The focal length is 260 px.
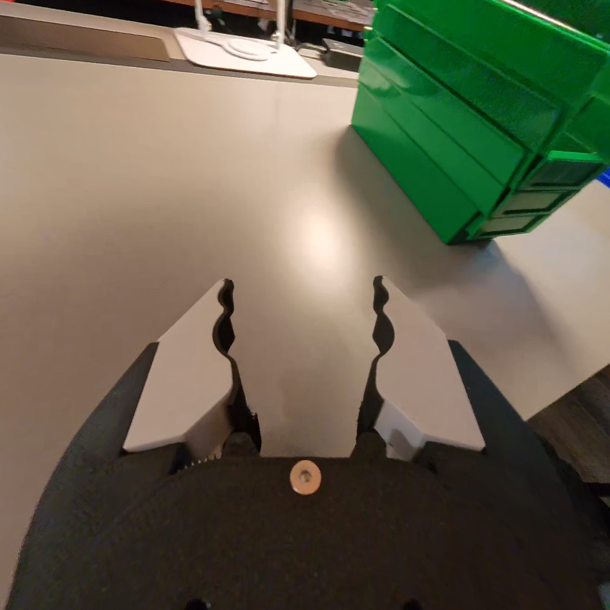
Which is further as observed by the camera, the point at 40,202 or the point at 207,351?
the point at 40,202

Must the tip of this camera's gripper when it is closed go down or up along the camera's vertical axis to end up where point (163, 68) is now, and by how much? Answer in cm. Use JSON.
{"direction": "up", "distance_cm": 32.8}

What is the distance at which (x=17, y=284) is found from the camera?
0.164 meters

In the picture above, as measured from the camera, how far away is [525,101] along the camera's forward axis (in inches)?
7.18

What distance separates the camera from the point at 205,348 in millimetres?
86

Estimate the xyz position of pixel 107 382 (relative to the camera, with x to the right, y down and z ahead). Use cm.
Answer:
(-11.2, 4.4, 14.6)

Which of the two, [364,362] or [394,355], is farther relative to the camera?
[364,362]

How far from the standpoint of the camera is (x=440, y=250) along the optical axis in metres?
0.275

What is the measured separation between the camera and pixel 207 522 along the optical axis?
0.045m

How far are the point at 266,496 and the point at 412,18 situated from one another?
40.2 cm

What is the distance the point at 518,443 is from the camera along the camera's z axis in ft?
0.196

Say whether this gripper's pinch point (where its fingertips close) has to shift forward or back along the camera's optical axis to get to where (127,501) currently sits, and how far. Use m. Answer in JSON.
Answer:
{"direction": "back", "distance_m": 0.102}

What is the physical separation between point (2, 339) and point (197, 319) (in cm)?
14.0

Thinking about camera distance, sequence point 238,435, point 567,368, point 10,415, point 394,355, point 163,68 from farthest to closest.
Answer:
point 163,68 → point 567,368 → point 10,415 → point 394,355 → point 238,435

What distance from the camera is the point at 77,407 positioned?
0.448ft

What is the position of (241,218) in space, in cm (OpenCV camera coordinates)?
(-5.9, -8.1, 23.9)

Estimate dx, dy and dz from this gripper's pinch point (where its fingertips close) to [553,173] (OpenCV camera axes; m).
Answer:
(0.194, -0.087, 0.047)

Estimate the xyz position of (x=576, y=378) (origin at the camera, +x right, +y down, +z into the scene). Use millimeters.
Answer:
(229, 63, 217)

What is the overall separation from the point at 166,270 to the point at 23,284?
84 millimetres

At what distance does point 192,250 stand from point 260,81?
38.3cm

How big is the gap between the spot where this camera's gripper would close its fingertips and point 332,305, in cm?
6.1

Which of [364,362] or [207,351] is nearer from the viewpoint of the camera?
[207,351]

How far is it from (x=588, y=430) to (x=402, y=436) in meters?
1.740

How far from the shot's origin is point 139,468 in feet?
0.182

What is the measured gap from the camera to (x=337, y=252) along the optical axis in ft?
0.789

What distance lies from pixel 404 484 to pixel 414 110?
0.351 metres

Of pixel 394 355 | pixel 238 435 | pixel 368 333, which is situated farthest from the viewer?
pixel 368 333
